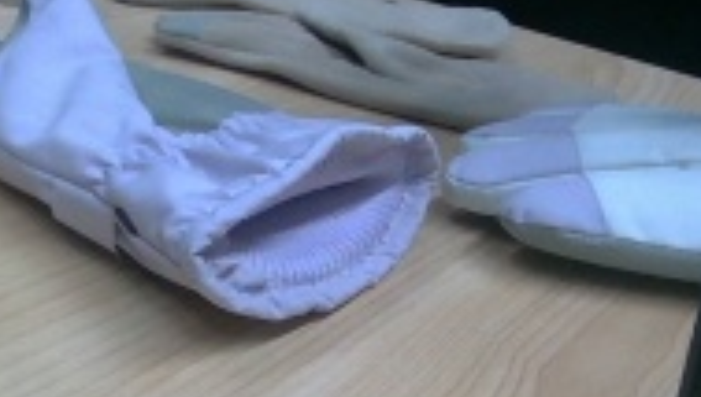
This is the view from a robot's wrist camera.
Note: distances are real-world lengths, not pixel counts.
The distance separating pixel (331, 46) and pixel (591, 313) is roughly 22.1 cm.
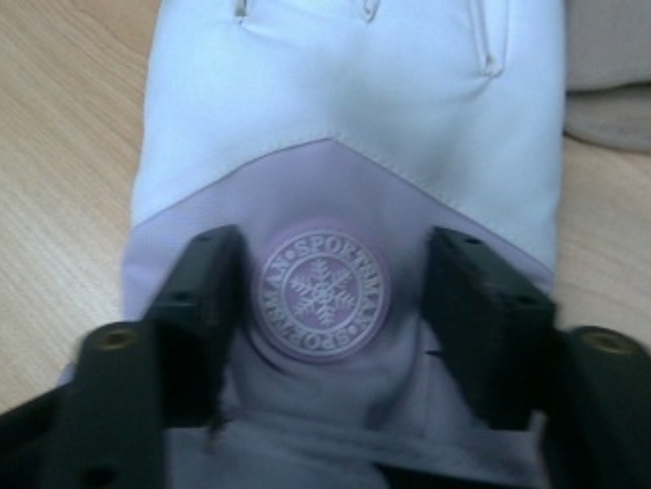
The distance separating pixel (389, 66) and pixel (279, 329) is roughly 6.2 cm.
